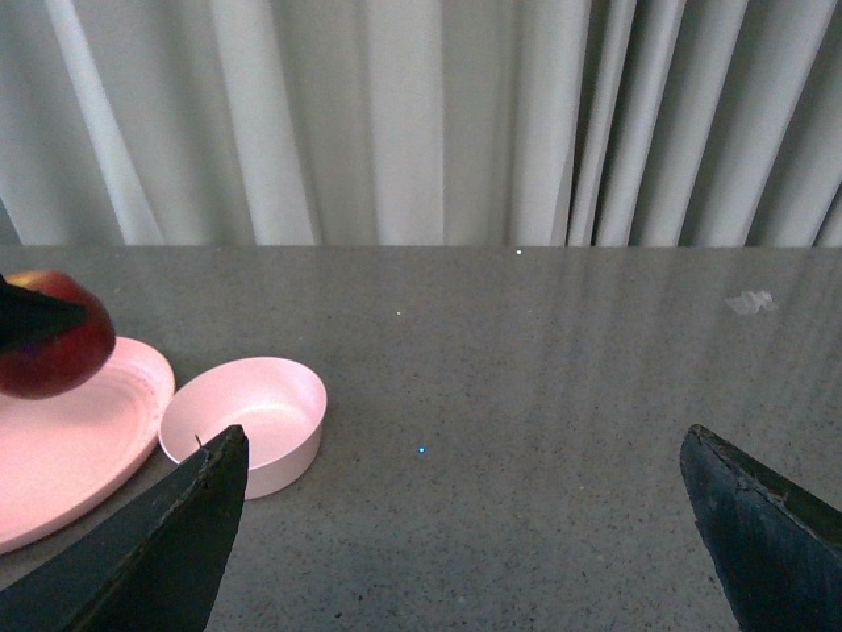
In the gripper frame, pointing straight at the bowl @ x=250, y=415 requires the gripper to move down.
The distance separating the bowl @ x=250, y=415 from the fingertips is 36.8 centimetres.
